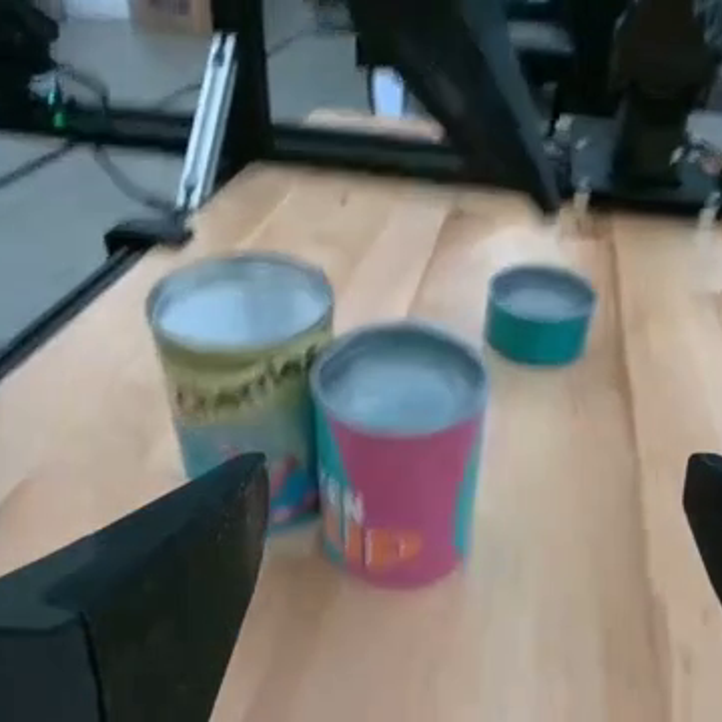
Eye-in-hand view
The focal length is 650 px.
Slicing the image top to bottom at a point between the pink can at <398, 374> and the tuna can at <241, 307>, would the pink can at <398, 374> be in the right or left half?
right
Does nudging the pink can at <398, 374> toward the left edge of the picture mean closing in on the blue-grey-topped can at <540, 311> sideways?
no
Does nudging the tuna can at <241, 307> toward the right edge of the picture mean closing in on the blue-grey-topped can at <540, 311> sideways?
yes
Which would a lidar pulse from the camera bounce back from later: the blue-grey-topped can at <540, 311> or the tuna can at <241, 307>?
the blue-grey-topped can
